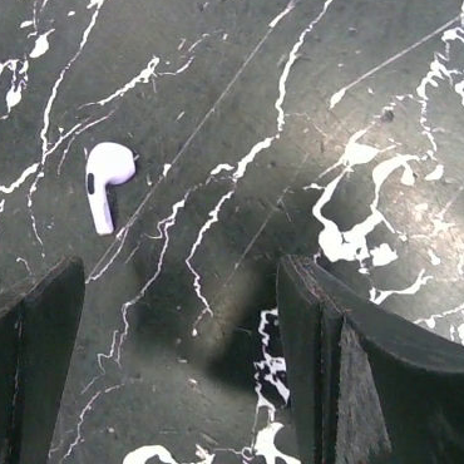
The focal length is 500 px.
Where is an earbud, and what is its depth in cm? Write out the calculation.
Location: (109, 164)
Endpoints: (105, 234), (112, 143)
Apparent size = √((112 - 105)² + (234 - 143)²) = 91 px
Physical size ≈ 3.3 cm
Distance from the camera = focal length · physical size / apparent size = 500 · 3.3 / 91 = 18.1 cm
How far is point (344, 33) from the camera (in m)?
0.161
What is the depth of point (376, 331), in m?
0.084
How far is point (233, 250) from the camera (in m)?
0.172
